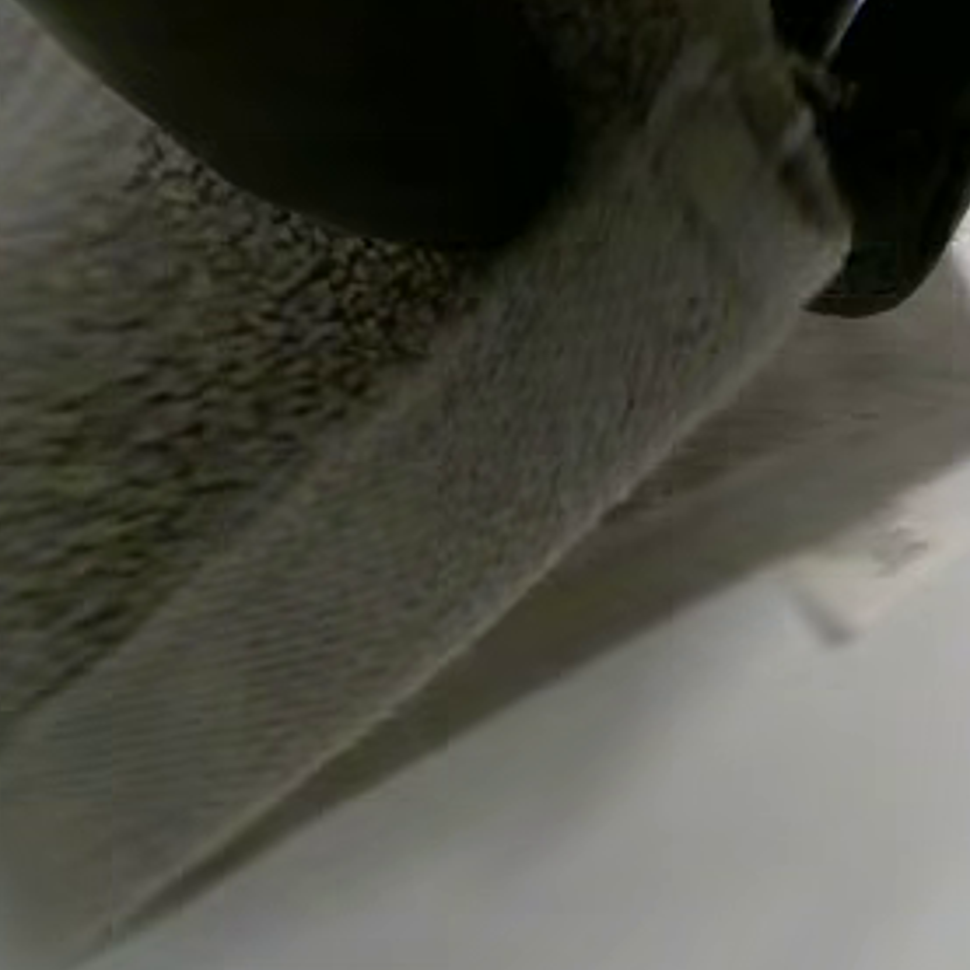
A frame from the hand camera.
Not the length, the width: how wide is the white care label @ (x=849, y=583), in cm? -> Close to 1.8 cm.
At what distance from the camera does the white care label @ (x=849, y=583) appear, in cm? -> I'd say 28.6 cm.
